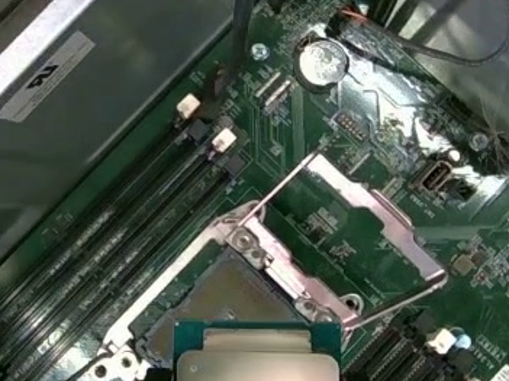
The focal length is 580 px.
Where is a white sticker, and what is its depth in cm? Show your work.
Position in the image: (36, 96)
Opposite edges: (7, 119), (86, 36)
Size in the image = √((86 − 7)² + (119 − 36)²) = 115 px
Real size ≈ 3.0 cm
Distance from the camera = focal length × real size ÷ size in the image = 580 × 3.0 ÷ 115 = 15.1 cm
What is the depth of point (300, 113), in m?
0.250
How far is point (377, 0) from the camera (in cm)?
26.4
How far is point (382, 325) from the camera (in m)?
0.237
